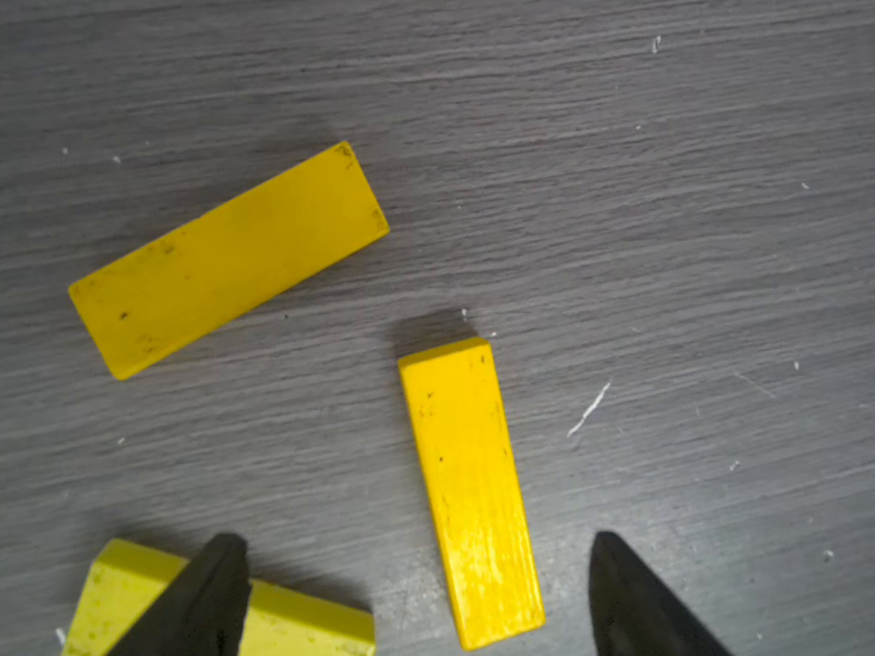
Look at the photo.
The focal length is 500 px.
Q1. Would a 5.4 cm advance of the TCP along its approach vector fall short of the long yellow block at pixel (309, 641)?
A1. no

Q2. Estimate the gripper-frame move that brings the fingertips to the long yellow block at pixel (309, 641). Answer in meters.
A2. left 0.029, down 0.075 and forward 0.029

